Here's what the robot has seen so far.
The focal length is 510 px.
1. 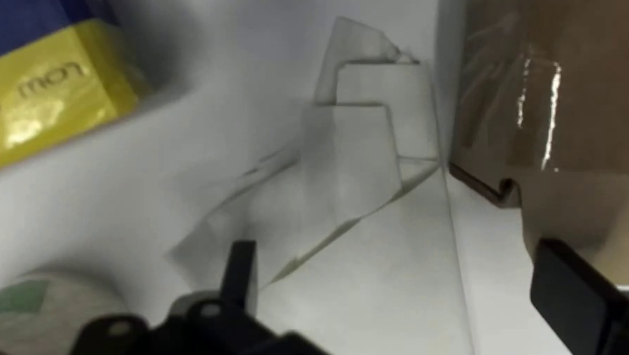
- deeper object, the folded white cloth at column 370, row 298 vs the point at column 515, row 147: The folded white cloth at column 370, row 298.
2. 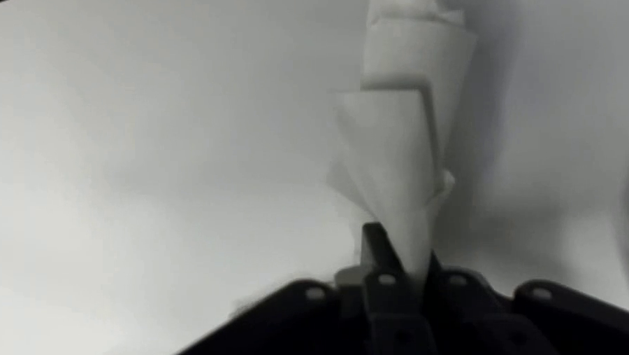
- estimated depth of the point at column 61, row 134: 230 mm.
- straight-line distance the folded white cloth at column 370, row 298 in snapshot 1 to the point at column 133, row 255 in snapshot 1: 93 mm.
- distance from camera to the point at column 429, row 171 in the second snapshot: 156 mm.
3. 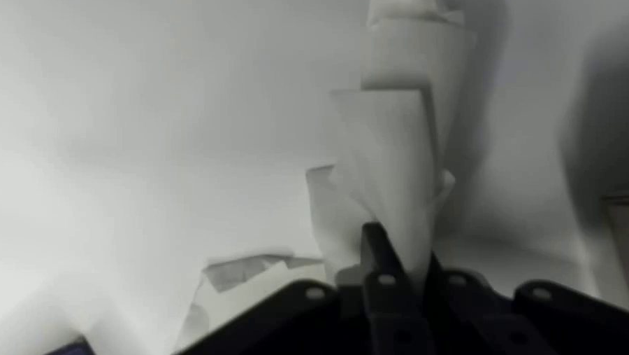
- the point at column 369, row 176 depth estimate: 163 mm.
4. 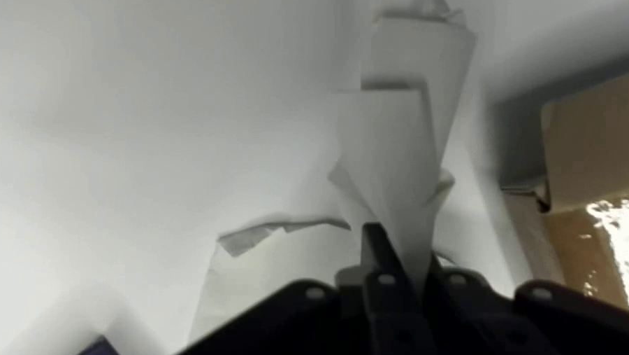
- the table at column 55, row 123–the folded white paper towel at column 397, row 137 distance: 170 mm.
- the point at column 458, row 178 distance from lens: 230 mm.
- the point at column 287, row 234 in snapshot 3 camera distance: 187 mm.
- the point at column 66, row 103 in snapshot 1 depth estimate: 128 mm.
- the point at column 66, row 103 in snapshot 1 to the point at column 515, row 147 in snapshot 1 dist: 126 mm.
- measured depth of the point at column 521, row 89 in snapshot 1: 152 mm.
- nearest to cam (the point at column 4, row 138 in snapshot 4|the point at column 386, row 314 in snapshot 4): The point at column 386, row 314 in snapshot 4.
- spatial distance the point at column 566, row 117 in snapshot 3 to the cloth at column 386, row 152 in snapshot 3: 62 mm.
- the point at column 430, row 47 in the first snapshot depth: 182 mm.
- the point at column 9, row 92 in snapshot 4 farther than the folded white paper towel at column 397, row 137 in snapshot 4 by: 85 mm.
